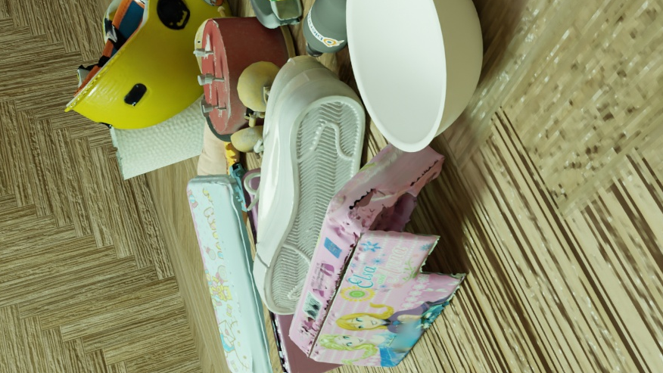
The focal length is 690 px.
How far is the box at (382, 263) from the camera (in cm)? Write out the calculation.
Edge pixels: (426, 147), (357, 365)
Physical size ≈ 16.0 cm
Size in the image = √((426 - 357)² + (365 - 147)²) = 229 px
Distance from the camera = focal length · physical size / size in the image = 690 · 16.0 / 229 = 48.2 cm
